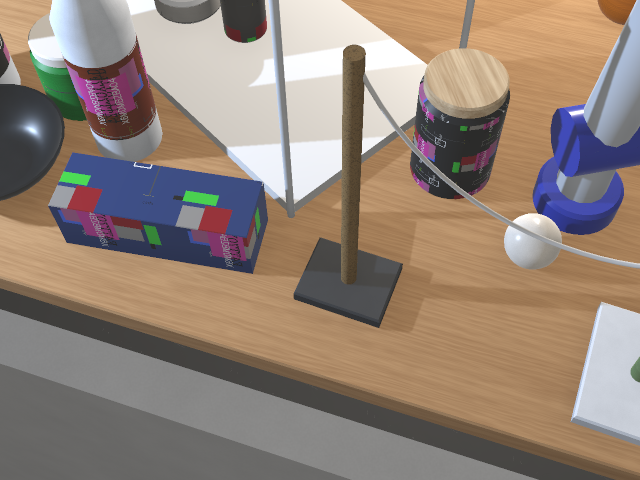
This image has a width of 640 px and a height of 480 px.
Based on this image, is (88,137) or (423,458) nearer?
(423,458)

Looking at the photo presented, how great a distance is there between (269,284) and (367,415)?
2.401 ft

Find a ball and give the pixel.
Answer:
(529, 247)

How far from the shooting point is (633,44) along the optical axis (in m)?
0.668

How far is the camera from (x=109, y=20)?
785mm

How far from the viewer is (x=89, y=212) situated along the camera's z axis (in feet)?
2.697

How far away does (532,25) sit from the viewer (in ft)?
3.446

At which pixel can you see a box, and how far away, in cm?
(161, 212), 82.0 cm

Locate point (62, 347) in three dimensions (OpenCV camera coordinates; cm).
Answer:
(-9.6, 4.0, 31.1)

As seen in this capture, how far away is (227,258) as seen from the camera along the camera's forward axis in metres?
0.844

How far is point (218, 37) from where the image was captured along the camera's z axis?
3.366 feet

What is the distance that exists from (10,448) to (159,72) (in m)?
0.640

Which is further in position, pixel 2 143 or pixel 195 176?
pixel 2 143

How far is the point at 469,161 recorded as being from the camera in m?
0.846

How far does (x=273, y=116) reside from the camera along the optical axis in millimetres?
956

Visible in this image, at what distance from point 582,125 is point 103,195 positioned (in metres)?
0.467

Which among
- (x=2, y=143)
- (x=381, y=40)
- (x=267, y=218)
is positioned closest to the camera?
(x=267, y=218)

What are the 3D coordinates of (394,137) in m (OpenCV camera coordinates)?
(0.085, -0.117, 0.951)

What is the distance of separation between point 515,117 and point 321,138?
0.752 ft
